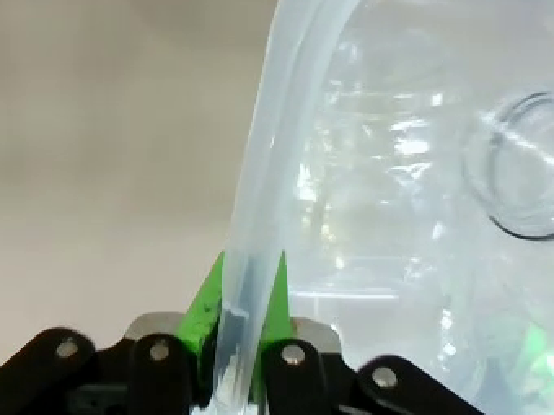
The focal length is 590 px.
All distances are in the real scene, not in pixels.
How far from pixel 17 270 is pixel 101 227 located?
0.065m

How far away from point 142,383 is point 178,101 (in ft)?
0.720

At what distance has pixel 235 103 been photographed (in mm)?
307

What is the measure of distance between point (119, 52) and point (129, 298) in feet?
0.542

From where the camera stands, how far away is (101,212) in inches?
12.91

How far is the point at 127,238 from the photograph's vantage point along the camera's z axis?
343 millimetres

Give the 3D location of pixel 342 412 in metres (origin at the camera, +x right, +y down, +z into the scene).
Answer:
(0.013, 0.038, 0.106)

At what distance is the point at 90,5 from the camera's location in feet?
0.854

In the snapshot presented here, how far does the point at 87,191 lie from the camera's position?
0.319 metres

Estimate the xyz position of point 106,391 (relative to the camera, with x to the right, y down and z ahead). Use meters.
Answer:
(-0.031, 0.035, 0.103)

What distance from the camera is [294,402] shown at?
99mm

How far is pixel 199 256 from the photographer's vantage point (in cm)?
36.1

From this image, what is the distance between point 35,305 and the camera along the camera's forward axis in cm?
35.8

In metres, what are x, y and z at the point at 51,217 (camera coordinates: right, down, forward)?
(-0.129, 0.007, 0.323)

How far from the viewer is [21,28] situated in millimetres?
259
